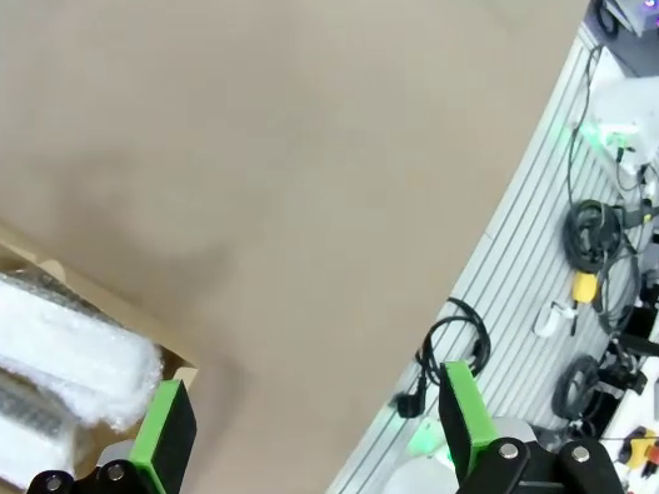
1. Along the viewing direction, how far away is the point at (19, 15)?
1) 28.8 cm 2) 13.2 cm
1) 28.8 cm
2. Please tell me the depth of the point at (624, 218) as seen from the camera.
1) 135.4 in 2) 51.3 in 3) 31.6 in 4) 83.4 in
3) 31.6 in
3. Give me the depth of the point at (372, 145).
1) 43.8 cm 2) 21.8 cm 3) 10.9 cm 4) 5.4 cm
1) 43.8 cm
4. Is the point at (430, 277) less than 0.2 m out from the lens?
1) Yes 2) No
2) No
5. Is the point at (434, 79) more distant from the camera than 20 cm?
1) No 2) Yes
2) Yes
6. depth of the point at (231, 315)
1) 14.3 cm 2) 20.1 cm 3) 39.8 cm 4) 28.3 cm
3) 39.8 cm
